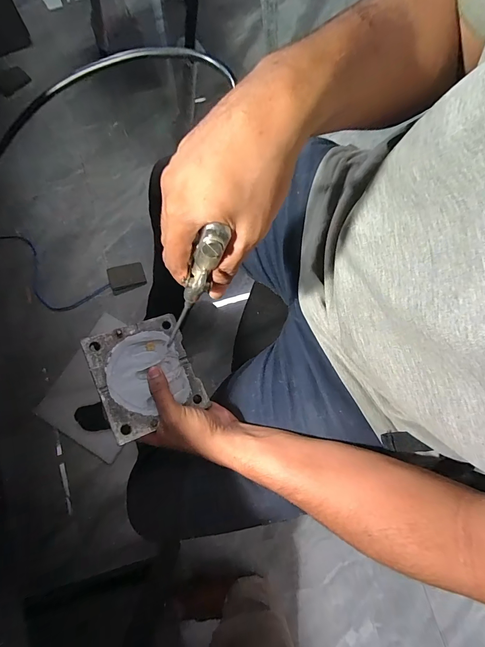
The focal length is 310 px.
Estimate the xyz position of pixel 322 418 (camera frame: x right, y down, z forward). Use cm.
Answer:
(8.6, 10.5, 33.8)

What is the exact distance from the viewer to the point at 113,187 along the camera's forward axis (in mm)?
1060

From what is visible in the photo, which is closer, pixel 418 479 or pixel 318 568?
pixel 418 479

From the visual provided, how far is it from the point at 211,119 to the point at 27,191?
3.566 ft

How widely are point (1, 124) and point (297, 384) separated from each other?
1415mm

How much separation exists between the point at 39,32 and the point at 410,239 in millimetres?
1650

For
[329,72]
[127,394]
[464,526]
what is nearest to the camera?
[329,72]

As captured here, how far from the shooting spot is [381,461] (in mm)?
296

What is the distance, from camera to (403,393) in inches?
10.16

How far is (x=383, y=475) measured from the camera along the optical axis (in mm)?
281

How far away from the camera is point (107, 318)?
0.90 meters

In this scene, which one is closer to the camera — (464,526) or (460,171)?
(460,171)

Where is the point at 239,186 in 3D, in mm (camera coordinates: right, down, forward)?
(-3, -81, 196)

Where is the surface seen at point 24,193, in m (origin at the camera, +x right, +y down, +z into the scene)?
(-0.708, -0.411, 0.991)

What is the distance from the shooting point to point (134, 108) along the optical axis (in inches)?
42.75

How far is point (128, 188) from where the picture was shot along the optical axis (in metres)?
1.06

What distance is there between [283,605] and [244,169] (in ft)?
3.19

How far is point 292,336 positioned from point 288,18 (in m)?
1.45

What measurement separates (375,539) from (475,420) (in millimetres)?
135

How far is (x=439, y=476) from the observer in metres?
0.28

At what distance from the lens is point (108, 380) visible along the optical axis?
33.0 cm

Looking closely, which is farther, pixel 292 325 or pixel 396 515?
pixel 292 325

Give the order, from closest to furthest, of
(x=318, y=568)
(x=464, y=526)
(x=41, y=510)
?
(x=464, y=526), (x=41, y=510), (x=318, y=568)
